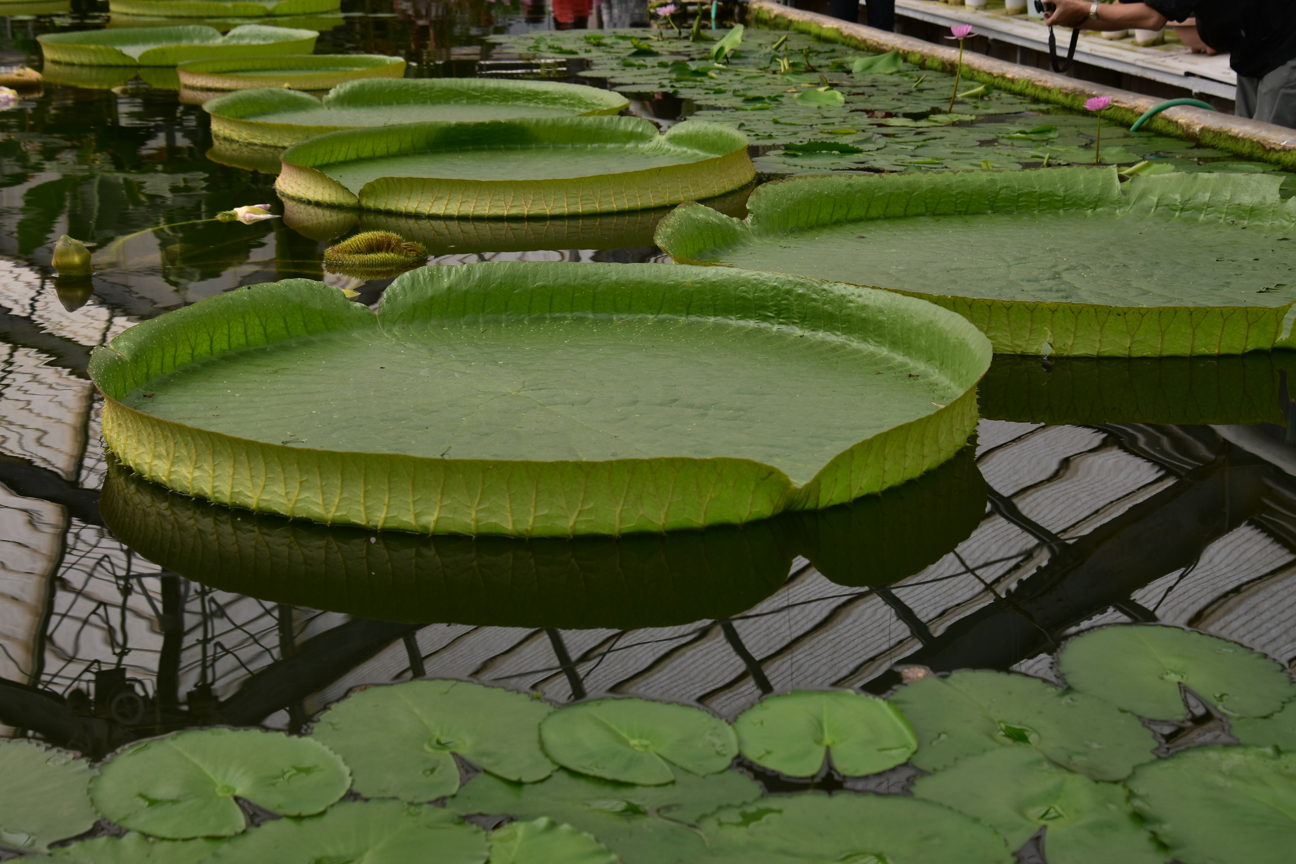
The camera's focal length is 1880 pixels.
Question: What's the length of the vector from the small round lily pad at 1020,722 to the giant water lily pad at 544,399, in cm? Roughly is fine. Say it as you would aloud.
Answer: ninety-five centimetres

Question: If I'm looking through this camera, how far away is the giant water lily pad at 544,399, in cm? Roughly is fine. Say it as you would aloud.
Answer: two hundred sixty-eight centimetres

Question: What's the straight distance from pixel 504,534 over to pixel 1250,675, in cm? Roughly is fine. Say it as you would aloud.
Answer: ninety-two centimetres

Question: camera to the small round lily pad at 1020,722 distance pls
I need it in cm. Roughly is fine. Say it as you would aloud.
Answer: one hundred ninety-eight centimetres

Question: Depth estimate for pixel 504,534, please. I need it in cm. Roughly is fine. Say it as you would aloud.
Answer: two hundred thirty-nine centimetres

Question: What's the camera's distance to pixel 588,567, in cm? Roughly is fine. Say it as you would aloud.
Answer: two hundred thirty-four centimetres

